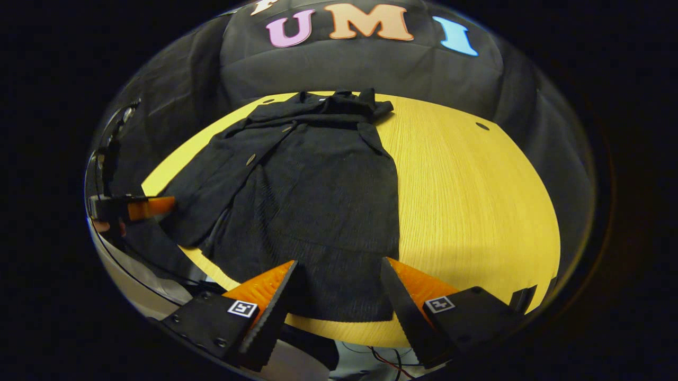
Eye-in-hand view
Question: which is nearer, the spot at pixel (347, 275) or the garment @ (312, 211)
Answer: spot at pixel (347, 275)

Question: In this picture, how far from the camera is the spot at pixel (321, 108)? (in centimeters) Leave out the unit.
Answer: 31.8

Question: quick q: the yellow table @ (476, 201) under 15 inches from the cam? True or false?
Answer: True.

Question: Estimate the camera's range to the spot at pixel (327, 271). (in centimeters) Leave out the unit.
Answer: 15.5

